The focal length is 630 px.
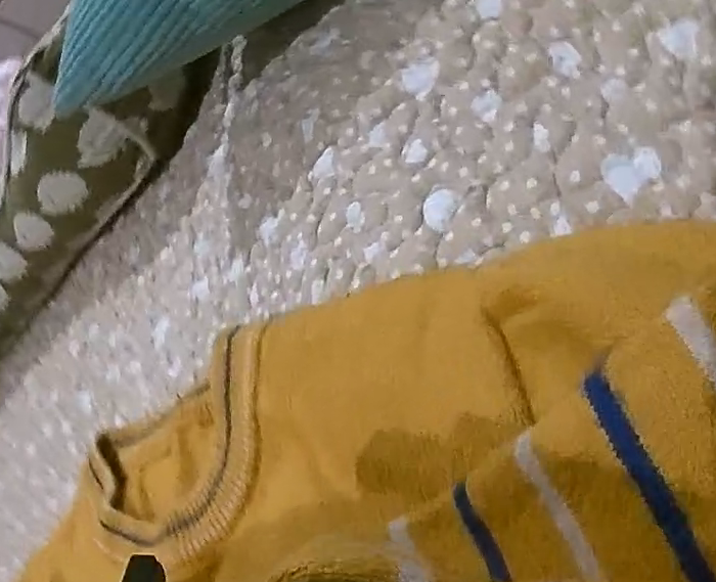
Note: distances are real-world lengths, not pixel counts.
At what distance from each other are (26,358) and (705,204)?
53.6 centimetres

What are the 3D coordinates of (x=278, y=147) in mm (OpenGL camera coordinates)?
(-36, 69, -293)

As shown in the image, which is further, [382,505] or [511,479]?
[382,505]

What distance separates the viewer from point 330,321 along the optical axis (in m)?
0.188

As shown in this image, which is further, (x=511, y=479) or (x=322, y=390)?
(x=322, y=390)

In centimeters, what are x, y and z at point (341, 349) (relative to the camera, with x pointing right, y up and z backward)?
(-0.5, -1.7, -18.0)

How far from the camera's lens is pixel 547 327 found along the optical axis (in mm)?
134

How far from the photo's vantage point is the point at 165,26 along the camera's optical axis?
272 millimetres

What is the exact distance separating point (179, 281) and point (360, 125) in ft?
0.451

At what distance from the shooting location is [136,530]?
0.237 metres

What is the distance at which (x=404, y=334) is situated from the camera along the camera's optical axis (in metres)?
0.164

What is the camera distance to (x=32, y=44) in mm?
1810

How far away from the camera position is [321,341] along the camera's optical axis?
18.8 centimetres

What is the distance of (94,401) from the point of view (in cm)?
35.8

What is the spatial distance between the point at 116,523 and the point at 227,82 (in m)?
0.270

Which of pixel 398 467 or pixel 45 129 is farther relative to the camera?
pixel 45 129

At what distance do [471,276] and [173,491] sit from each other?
0.152 meters

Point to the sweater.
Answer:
(458,484)
